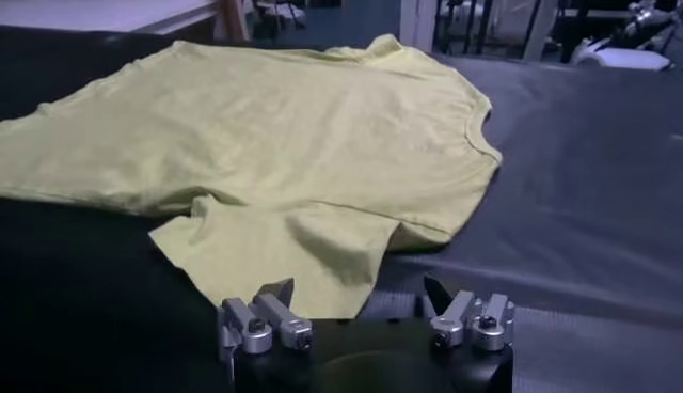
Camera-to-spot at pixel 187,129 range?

~16.2 inches

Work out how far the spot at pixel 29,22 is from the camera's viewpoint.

~35.3 inches

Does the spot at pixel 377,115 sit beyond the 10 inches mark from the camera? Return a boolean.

true

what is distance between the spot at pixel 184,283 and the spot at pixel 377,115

~11.3 inches

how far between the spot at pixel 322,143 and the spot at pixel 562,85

~14.4 inches

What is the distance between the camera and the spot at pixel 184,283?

~9.8 inches

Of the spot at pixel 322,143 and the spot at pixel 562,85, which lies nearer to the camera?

the spot at pixel 322,143

